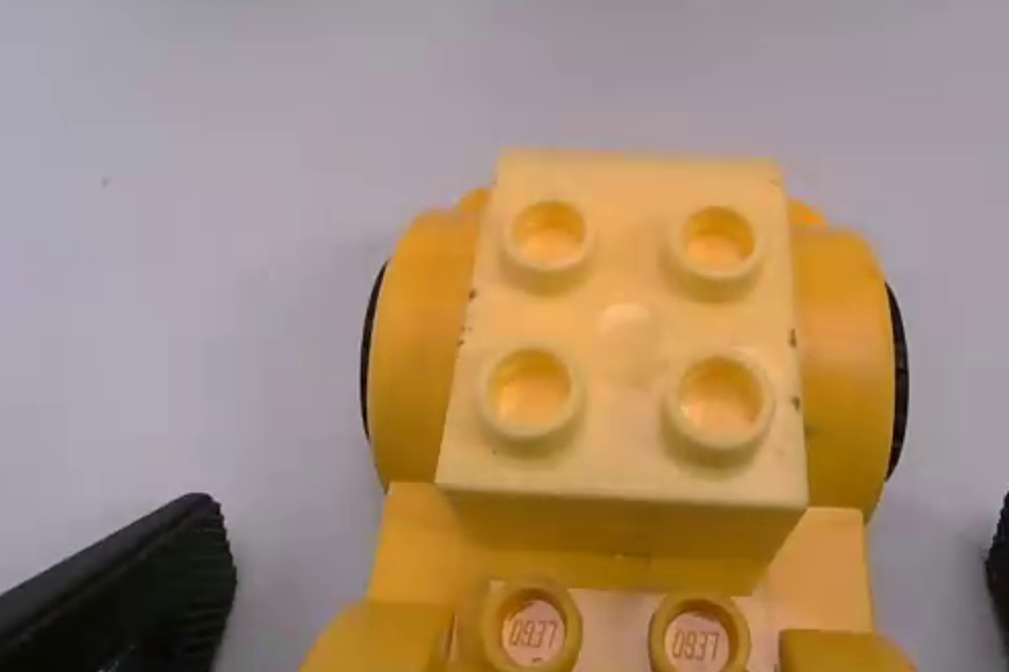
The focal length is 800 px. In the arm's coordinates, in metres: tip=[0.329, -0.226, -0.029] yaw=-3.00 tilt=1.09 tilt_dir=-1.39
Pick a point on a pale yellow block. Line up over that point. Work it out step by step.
Pale yellow block: pixel (622, 330)
Going straight down, the gripper lands at: (612, 534)
Error right in the image ≈ 0.003 m
Error up in the image ≈ 0.010 m
Image right, in the arm's axes = (cos(yaw), sin(yaw)) = (cos(-3.00), sin(-3.00)) = (-0.990, -0.141)
Image up, in the arm's axes = (-sin(yaw), cos(yaw)) = (0.141, -0.990)
Move = error right × image right + error up × image up = 0.003 × (-0.990, -0.141) + 0.010 × (0.141, -0.990) = (-0.002, -0.010) m
Target = tip + move = (0.329, -0.226) + (-0.002, -0.010) = (0.327, -0.236) m
Length of the move = √((-0.002)² + (-0.010)²) = 0.010 m
Lined up already (within 0.02 m)? 0.010 < 0.02, so yes
